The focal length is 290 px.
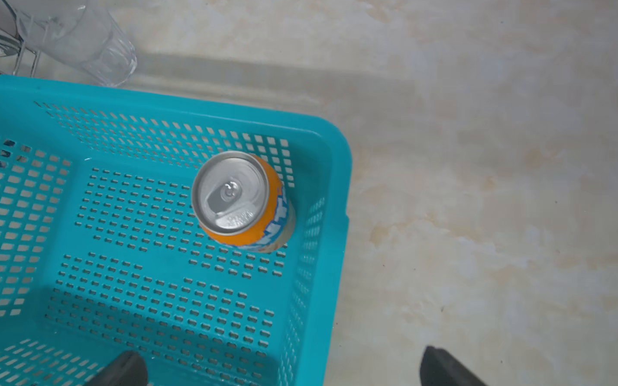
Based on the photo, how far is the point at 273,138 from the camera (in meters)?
0.23

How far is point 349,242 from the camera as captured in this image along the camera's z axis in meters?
0.29

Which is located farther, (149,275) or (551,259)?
(149,275)

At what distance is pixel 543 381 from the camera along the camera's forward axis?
260 millimetres

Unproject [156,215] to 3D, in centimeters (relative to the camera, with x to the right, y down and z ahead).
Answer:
(-17.5, 2.4, 31.8)

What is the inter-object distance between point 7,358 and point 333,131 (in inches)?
13.57

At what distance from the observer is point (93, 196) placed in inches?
12.69

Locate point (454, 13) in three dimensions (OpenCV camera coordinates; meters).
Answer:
(0.157, -0.184, 0.331)

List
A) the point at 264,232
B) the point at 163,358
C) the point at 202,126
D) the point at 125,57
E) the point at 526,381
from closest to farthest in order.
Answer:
the point at 264,232 → the point at 202,126 → the point at 526,381 → the point at 163,358 → the point at 125,57

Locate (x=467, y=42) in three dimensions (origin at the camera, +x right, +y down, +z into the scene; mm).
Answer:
(166, -149, 322)

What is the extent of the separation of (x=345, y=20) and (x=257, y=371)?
365mm

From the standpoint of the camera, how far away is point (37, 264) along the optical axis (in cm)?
29.5

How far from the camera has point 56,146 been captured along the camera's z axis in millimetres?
295

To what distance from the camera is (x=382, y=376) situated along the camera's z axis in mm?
269

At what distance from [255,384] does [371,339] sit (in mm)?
115

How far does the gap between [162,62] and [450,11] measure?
13.66 inches

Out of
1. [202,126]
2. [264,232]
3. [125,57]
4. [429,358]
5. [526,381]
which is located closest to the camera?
[429,358]

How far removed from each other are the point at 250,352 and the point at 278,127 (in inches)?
7.91

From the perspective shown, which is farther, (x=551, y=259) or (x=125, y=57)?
(x=125, y=57)

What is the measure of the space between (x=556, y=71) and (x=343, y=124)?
8.31 inches

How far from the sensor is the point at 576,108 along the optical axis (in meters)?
0.30

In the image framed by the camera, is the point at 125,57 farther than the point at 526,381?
Yes

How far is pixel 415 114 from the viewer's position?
0.31 meters
